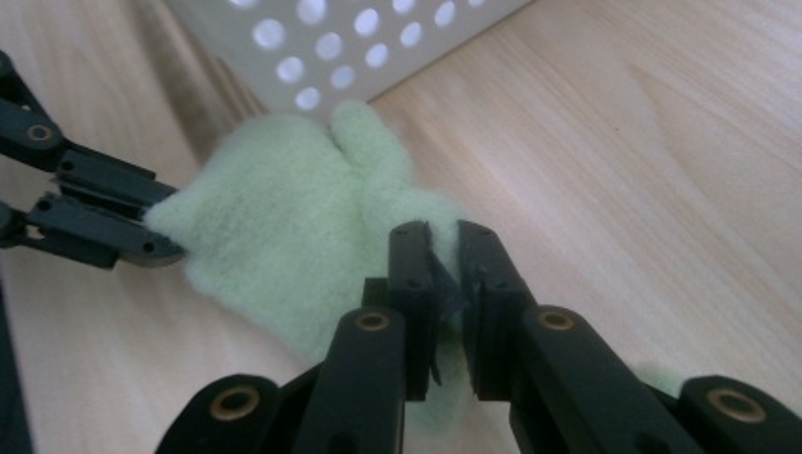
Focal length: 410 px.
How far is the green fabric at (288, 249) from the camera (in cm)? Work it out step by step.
Actual size ≈ 7.4 cm
Endpoints: (226, 305), (402, 150)
Size in pixels = √((402 - 226)² + (305 - 150)²) = 235 px
Distance from the camera = focal length · actual size / size in pixels = 410 · 7.4 / 235 = 12.9 cm
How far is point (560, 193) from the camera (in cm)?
14.3
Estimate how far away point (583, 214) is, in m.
0.139
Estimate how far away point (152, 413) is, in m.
0.142
